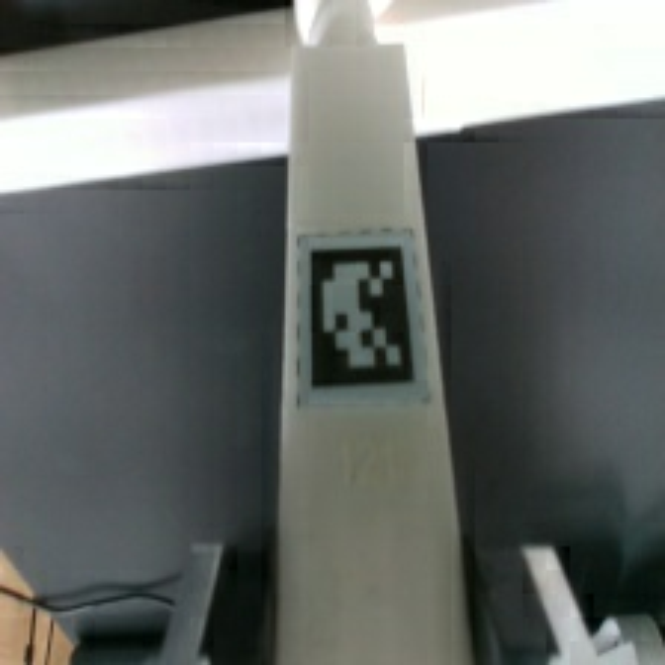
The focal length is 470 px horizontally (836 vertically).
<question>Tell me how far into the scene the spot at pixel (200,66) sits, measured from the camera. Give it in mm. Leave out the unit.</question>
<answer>189</answer>
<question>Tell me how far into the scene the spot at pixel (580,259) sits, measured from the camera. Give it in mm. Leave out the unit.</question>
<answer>263</answer>
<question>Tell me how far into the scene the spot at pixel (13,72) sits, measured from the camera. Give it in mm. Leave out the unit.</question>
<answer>200</answer>
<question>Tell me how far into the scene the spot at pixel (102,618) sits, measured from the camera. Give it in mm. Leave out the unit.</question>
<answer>461</answer>
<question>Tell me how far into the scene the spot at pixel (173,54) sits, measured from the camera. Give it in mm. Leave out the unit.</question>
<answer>194</answer>
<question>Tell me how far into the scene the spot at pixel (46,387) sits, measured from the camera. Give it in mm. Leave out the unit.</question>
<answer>311</answer>
